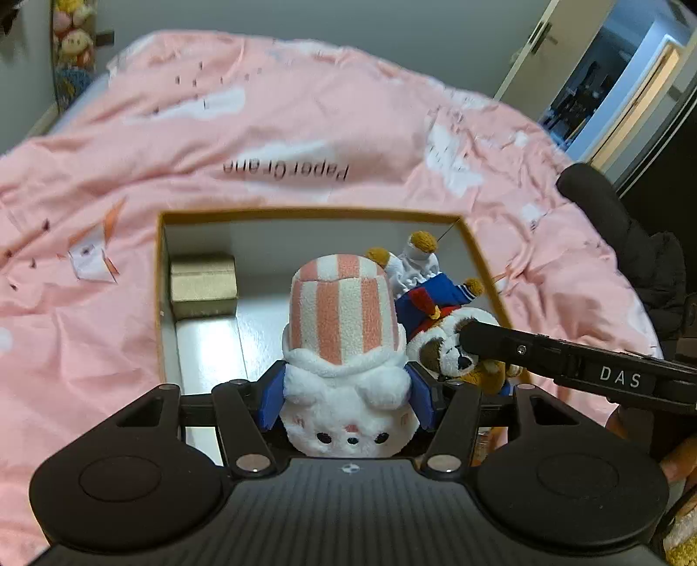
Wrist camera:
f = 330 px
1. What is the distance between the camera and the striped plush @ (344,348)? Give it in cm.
approx. 13.3 cm
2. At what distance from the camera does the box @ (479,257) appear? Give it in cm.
approx. 31.5 cm
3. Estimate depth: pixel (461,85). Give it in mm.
approx. 1649 mm
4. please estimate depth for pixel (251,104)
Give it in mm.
approx. 434 mm
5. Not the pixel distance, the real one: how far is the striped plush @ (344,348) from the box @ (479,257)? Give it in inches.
approx. 9.2 in
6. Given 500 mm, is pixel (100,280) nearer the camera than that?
yes
